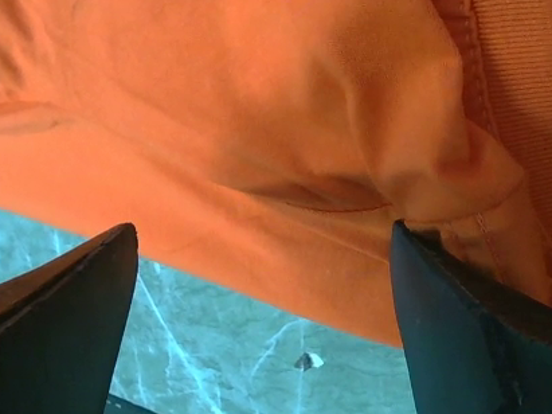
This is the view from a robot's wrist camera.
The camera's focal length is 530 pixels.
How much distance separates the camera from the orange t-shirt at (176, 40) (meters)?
0.161 meters
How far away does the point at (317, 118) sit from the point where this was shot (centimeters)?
14.1 centimeters
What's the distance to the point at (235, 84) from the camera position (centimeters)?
15.3 centimeters
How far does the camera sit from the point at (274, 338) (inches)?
8.3 inches
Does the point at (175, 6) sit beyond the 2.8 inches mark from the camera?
yep
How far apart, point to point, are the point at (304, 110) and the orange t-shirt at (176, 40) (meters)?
0.050 meters
